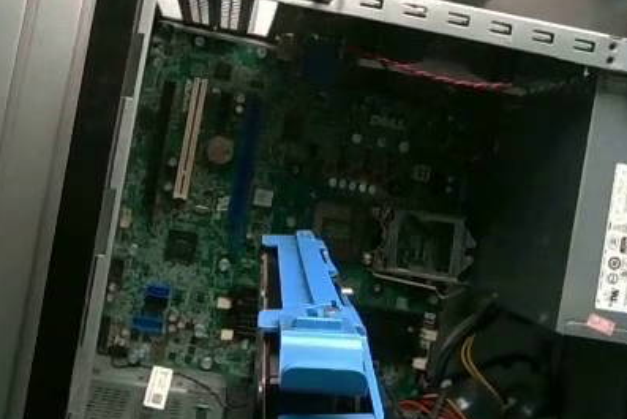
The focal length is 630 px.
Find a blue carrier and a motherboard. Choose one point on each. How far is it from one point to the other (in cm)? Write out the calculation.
Blue carrier: at (321, 411), depth ≈ 12.2 cm
Motherboard: at (242, 207), depth ≈ 44.9 cm
Offset across the image ≈ 3.6 cm
Depth offset = 44.9 - 12.2 = 32.7 cm
Distance = √(offset across the image² + depth offset²) = √(3.6² + 32.7²) = 32.9 cm
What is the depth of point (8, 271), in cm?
45.7
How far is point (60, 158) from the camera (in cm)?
46.0
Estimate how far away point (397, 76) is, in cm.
43.5
